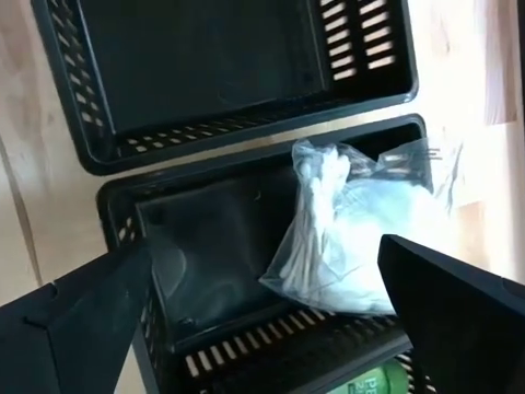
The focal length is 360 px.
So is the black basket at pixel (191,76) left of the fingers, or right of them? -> left
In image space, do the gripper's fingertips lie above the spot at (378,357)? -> yes
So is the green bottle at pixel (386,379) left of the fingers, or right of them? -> right
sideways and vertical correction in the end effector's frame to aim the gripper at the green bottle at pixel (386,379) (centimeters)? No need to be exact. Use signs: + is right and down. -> (8, 12)
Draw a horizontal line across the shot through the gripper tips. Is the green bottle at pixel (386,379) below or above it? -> below
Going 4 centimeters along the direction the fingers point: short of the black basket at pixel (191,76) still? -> yes
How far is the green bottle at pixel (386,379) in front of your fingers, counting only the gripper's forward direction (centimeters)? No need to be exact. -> 7
